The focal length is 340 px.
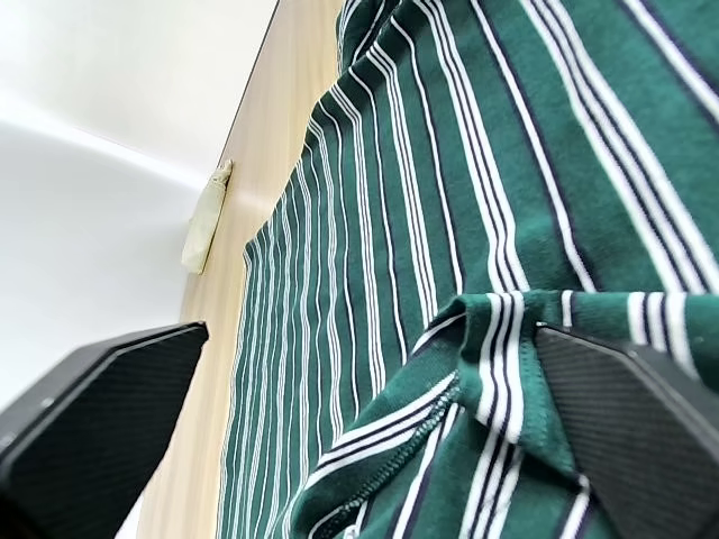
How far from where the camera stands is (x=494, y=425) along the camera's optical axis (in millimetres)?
87

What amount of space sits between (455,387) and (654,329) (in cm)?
5.1

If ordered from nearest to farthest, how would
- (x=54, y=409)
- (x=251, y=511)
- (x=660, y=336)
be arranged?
(x=54, y=409) → (x=660, y=336) → (x=251, y=511)

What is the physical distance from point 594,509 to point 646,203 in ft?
0.229

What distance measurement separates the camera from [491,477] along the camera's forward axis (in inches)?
3.55

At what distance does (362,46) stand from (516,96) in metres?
0.148

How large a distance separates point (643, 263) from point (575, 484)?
0.174 feet

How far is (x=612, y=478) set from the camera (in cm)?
5.9

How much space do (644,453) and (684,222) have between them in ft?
0.170

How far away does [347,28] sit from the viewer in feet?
0.745

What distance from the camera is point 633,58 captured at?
8.8cm

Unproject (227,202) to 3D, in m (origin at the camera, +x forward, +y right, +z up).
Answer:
(0.578, -0.233, 0.150)

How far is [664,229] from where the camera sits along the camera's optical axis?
0.250ft

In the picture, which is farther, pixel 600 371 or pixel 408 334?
pixel 408 334

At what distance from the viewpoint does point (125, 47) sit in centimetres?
58.4

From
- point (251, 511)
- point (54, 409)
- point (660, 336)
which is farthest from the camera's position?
point (251, 511)

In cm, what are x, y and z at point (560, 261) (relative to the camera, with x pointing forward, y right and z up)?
(9.2, 5.3, 0.8)

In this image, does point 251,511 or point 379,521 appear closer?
point 379,521

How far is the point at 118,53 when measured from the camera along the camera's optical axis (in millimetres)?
591

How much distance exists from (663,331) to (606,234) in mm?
27

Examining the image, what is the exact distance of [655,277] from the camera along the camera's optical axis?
0.076 meters

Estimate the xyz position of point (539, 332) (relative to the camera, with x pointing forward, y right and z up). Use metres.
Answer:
(0.087, 0.045, -0.011)

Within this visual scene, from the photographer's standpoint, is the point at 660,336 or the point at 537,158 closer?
the point at 660,336
